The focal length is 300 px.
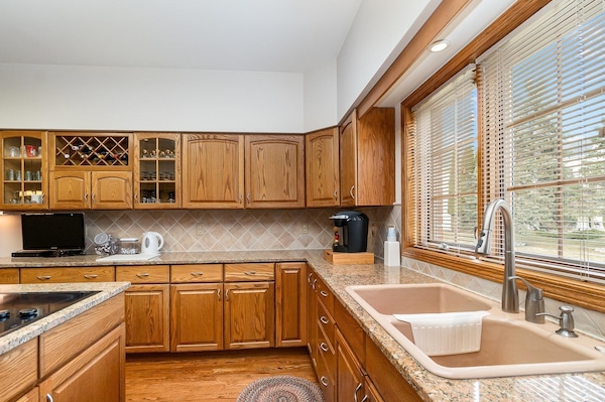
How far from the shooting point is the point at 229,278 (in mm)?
2596

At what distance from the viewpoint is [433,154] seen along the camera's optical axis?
1.89 metres

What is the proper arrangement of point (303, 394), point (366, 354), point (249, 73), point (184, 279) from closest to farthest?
1. point (366, 354)
2. point (303, 394)
3. point (184, 279)
4. point (249, 73)

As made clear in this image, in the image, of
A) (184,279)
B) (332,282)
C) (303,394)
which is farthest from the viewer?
(184,279)

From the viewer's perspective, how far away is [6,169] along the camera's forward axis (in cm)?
272

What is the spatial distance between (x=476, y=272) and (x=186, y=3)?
2350 mm

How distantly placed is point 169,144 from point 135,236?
1.02 meters

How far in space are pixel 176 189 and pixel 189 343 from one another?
4.48 ft

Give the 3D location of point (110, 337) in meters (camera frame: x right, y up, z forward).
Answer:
(-0.92, -0.65, 1.42)

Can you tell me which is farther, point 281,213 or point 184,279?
point 281,213

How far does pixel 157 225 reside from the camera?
3073 millimetres

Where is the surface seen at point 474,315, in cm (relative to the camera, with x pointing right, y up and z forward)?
(61, -41, 108)

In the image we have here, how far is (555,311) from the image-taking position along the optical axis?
0.99 m

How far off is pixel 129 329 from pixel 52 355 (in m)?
1.67

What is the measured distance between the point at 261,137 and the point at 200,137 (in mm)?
586

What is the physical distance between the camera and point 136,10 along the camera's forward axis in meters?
2.07

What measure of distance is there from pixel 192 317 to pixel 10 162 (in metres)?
2.23

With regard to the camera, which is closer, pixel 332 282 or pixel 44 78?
pixel 332 282

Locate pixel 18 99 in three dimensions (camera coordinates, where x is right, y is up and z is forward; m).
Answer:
(-2.67, 0.96, 2.78)

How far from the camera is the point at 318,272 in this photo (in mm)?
1966

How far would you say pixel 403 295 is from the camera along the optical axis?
152 cm

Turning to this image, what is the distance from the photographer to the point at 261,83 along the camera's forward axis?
3.07 meters

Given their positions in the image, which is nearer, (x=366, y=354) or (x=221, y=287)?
(x=366, y=354)
